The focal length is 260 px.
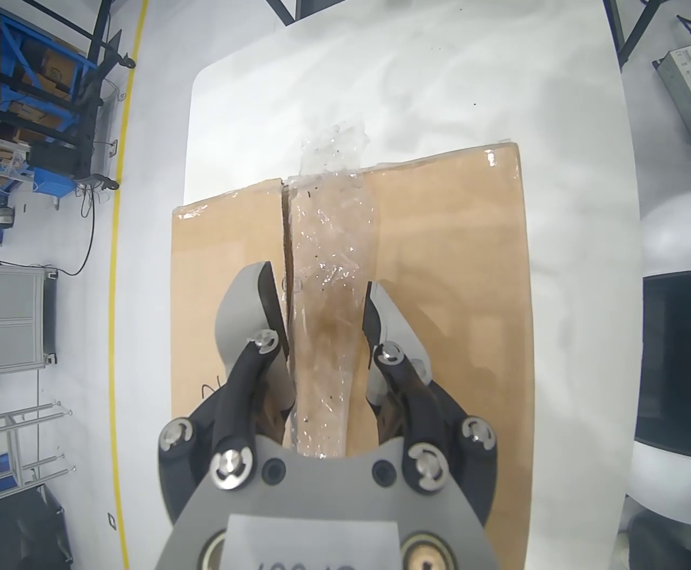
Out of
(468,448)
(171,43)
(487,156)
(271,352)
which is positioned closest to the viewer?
(468,448)

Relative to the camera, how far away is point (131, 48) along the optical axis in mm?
1847

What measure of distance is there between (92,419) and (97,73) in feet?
8.874

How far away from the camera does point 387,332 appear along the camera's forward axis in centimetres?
10.0

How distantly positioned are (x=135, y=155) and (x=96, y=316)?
47.99 inches

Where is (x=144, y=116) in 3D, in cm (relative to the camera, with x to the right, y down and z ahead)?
(-127.1, -118.4, 167.1)

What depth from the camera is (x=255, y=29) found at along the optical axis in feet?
4.068

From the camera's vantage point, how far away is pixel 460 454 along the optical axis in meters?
0.067

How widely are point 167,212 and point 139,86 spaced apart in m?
1.119

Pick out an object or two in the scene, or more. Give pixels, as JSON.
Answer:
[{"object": "box", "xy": [458, 280]}]

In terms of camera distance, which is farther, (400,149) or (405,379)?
(400,149)

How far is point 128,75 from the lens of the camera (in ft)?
5.999

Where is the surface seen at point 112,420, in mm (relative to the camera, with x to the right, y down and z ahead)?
(-1576, 944, 1762)

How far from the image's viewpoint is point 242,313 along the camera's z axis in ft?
0.350

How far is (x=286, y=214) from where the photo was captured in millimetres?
158

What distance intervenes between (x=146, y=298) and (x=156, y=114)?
3.935ft

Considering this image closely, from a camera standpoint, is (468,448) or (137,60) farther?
(137,60)

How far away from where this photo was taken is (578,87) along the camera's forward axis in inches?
8.67
